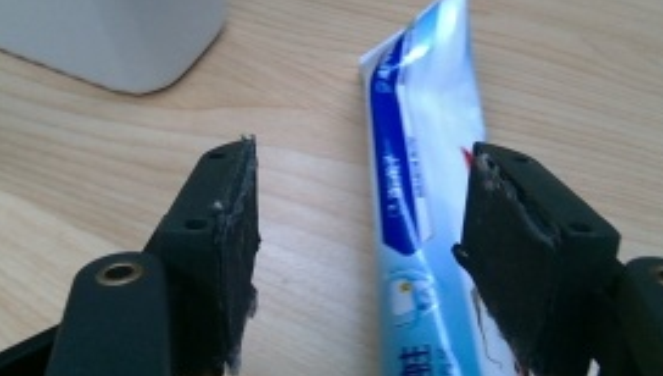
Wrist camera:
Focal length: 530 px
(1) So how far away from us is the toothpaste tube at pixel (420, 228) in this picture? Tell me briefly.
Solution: About 14.7 cm.
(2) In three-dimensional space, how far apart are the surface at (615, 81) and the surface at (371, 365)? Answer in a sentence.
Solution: It's about 16.5 cm.
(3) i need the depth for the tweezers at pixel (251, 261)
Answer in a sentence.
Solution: No tweezers in view, so I can't say.
